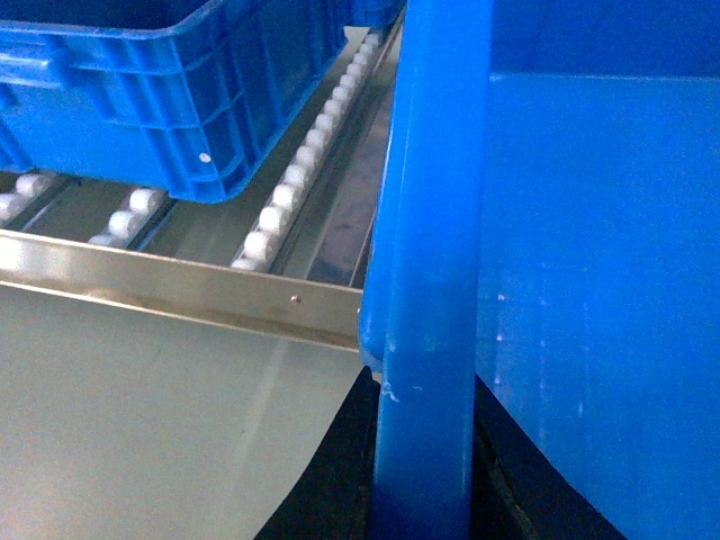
<question>what is distance of the spot at pixel (393, 21) to the camera
Tell me briefly.</question>
<answer>Maybe 71.2 cm.</answer>
<question>Under 80 cm from the camera, the point located at (179, 289)? (Y/N)</question>
<answer>Y</answer>
<question>camera to the spot at pixel (429, 386) longer than camera to the spot at pixel (88, 80)? (Y/N)</question>
<answer>N</answer>
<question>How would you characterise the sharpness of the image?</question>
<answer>Somewhat soft and grainy</answer>
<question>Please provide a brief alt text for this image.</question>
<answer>Blue plastic containers near white rollers</answer>
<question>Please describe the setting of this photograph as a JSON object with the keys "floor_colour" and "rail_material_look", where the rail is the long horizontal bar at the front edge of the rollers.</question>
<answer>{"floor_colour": "grey", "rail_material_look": "metallic"}</answer>
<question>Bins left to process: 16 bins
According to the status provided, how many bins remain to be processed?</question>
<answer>There are 16 bins left to process.</answer>
